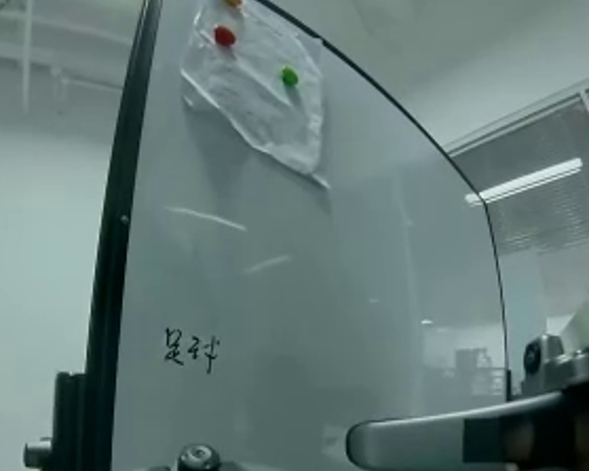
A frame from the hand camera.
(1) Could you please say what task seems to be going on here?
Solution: Possibly writing on or wiping a whiteboard.
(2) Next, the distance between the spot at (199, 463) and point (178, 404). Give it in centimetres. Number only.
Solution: 13.4
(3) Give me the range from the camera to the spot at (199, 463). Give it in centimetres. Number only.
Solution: 8.1
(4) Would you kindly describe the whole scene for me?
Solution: A whiteboard with a dark frame fills most of the view, with a crumpled, translucent sheet or bag pinned near its top by small colourful magnets. Two Chinese characters are handwritten in black lower down on the board. Metallic and dark equipment parts show along the bottom edge, and a room with pale walls and a bright strip light is visible behind.
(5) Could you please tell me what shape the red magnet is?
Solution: The red magnet looks small and rounded.
